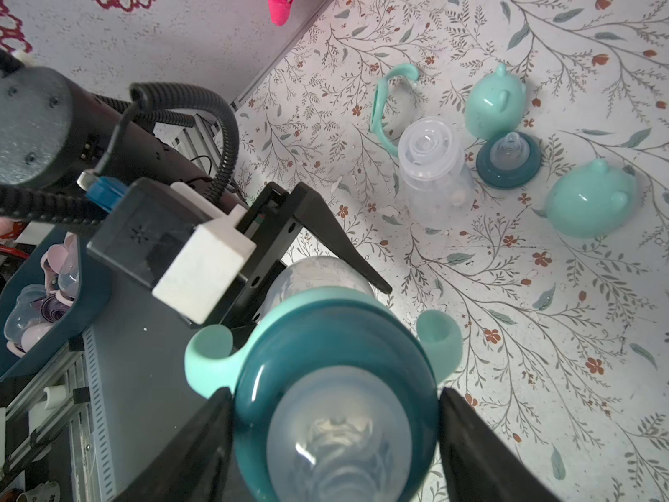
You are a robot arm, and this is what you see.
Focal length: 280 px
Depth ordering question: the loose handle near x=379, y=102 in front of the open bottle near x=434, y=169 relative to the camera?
No.
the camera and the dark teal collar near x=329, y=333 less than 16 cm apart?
Yes.
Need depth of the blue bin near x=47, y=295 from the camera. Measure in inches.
26.2 in.
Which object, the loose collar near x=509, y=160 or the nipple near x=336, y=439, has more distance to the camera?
The loose collar.
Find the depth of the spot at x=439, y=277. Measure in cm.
35.0 cm.
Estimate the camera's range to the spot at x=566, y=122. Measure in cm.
32.6 cm.
